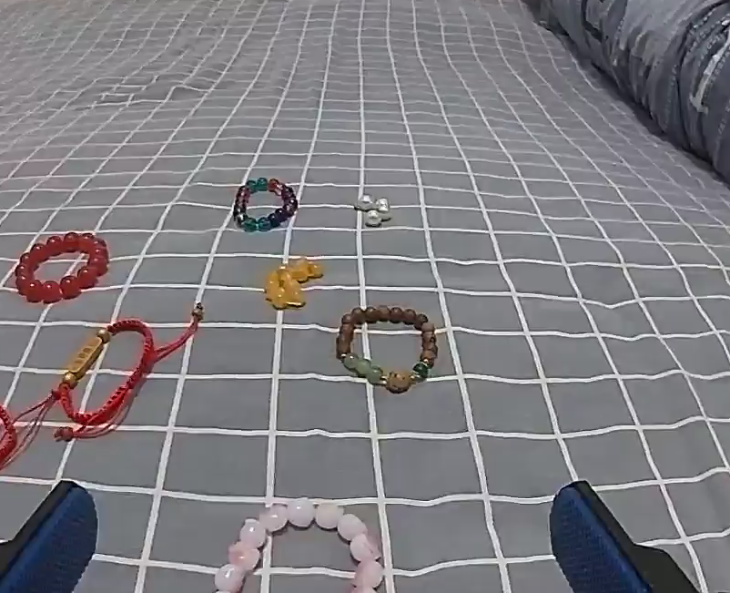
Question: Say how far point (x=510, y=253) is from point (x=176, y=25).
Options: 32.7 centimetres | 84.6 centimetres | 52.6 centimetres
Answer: 84.6 centimetres

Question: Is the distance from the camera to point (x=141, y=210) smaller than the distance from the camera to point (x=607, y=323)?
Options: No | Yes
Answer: No

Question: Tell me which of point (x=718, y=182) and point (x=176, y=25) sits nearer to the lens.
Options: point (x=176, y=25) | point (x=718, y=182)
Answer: point (x=718, y=182)

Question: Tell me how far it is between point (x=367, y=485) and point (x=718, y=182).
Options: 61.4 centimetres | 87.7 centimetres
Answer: 61.4 centimetres

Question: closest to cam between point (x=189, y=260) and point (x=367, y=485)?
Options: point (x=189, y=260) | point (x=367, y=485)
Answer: point (x=367, y=485)

